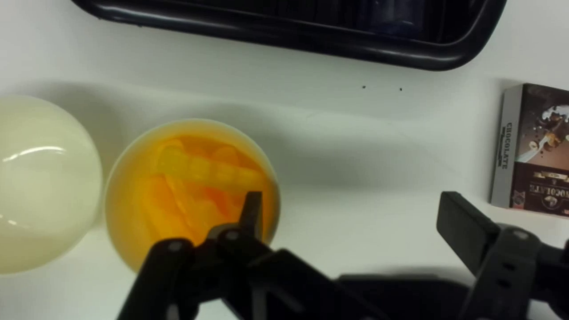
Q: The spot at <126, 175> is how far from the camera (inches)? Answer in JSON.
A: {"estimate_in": 6.0}
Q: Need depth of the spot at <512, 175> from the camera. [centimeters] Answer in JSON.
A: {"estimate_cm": 19.4}
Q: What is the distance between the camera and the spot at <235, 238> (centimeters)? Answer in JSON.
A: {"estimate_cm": 11.4}
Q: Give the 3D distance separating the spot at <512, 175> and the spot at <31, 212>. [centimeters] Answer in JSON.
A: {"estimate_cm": 26.9}
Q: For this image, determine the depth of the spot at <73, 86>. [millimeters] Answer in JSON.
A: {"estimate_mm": 190}
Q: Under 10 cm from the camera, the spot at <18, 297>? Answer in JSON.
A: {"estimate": false}
